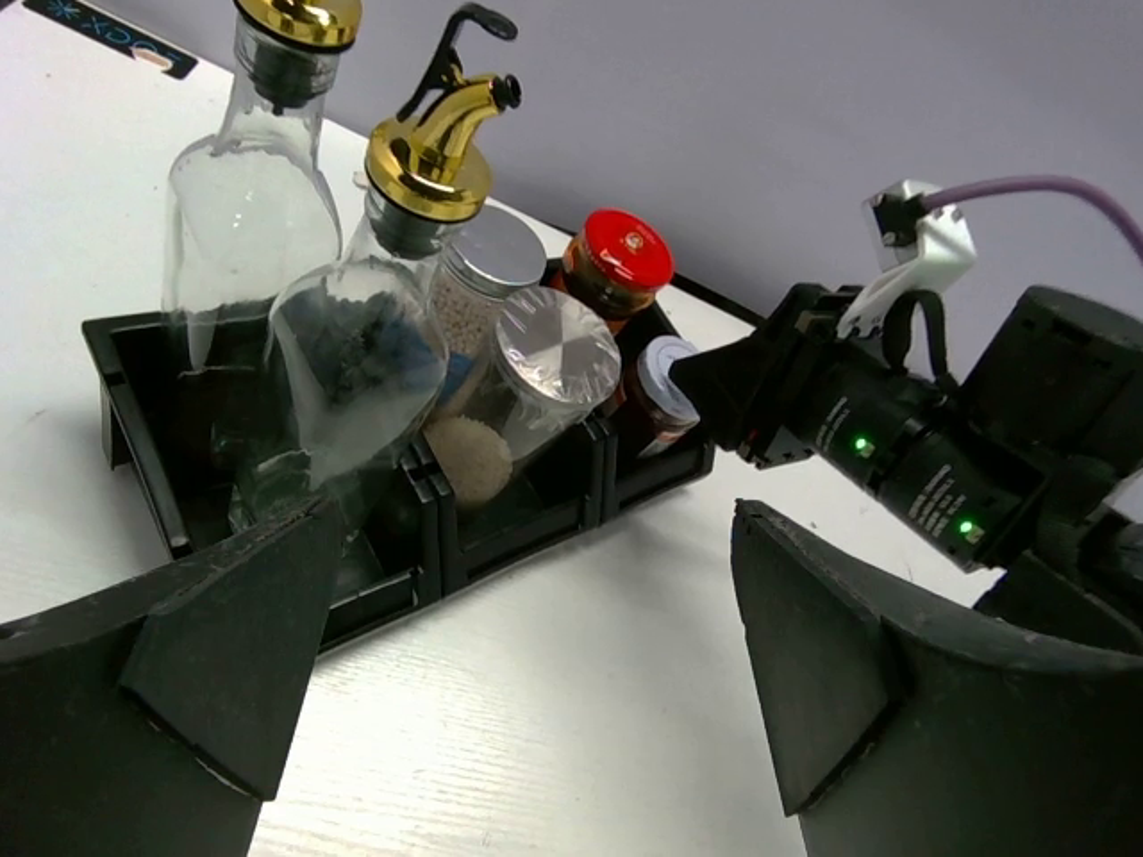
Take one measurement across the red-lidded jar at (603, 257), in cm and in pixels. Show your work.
True size: about 6.2 cm
Edge pixels: (575, 236), (654, 297)
Size in pixels = sqrt((654 - 575)^2 + (297 - 236)^2) = 100 px
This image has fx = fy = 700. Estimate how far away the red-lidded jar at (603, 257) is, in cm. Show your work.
Distance = focal length * true size / size in pixels = 700 * 6.2 / 100 = 43.4 cm
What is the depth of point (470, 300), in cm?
35.8
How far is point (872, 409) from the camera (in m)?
0.33
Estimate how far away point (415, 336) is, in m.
0.24
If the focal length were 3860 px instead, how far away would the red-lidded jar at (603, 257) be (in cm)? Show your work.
Distance = focal length * true size / size in pixels = 3860 * 6.2 / 100 = 239.3 cm
